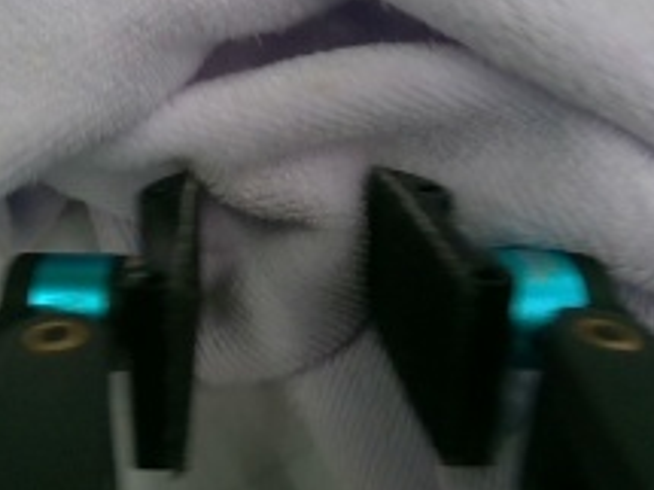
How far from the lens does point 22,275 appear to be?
0.076 metres

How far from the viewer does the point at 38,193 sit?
0.100 m

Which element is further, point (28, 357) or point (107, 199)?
point (107, 199)

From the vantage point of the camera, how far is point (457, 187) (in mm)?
97

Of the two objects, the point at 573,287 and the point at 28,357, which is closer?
the point at 28,357

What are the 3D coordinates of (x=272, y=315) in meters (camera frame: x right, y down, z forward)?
(-0.008, 0.010, 0.096)

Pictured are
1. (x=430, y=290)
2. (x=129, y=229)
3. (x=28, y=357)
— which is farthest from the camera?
(x=129, y=229)

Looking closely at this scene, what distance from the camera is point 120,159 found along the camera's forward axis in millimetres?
93

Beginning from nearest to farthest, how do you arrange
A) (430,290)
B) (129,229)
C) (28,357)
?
1. (28,357)
2. (430,290)
3. (129,229)

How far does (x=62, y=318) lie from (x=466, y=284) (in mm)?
43

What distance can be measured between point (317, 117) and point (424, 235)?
2.4cm

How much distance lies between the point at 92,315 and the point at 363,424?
4.2cm

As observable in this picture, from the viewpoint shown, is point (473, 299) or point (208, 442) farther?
point (208, 442)

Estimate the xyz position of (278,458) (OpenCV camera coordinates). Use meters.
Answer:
(-0.008, 0.034, 0.108)

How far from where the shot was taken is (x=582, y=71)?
8.9cm

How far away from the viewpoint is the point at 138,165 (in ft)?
0.311

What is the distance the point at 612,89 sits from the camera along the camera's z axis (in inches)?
3.51

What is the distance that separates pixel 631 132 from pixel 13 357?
0.263 feet

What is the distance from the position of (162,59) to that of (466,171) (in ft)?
0.150

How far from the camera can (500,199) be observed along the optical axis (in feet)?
0.312

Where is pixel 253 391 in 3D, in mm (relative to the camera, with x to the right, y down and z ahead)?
(-11, 22, 100)

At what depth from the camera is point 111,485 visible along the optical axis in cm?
5.1

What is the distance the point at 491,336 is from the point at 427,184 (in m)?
0.027
